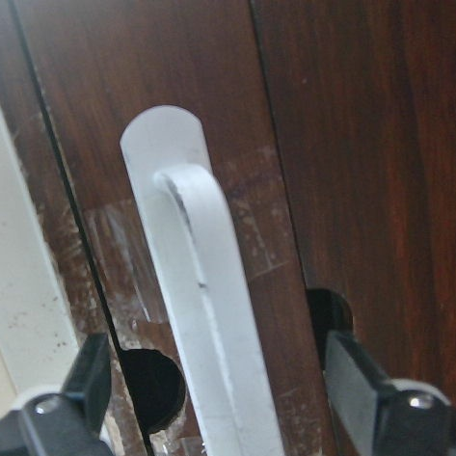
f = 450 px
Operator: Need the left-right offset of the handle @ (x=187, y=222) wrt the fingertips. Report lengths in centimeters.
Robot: 1.1 left
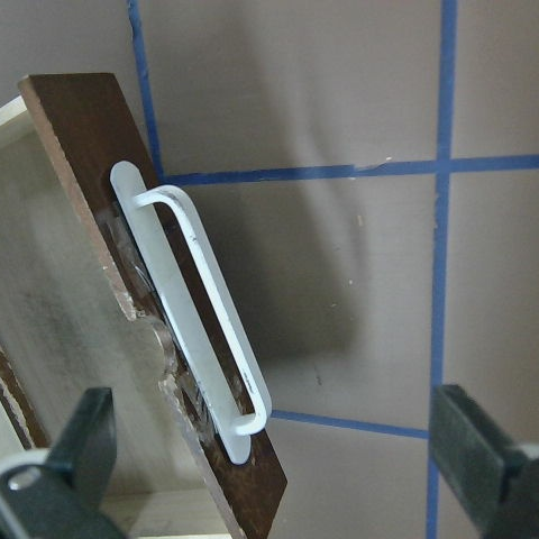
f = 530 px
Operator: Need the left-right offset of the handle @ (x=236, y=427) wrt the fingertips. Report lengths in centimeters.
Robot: 1.3 left
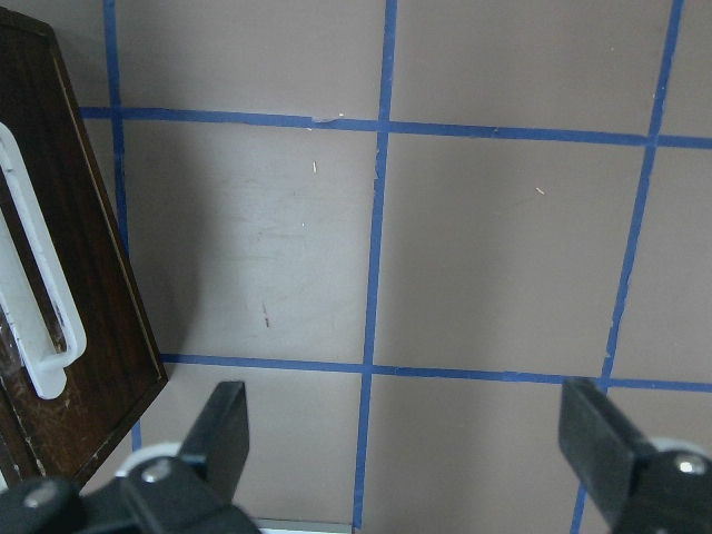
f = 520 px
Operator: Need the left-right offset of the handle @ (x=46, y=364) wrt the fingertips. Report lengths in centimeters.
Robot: 22.8 left
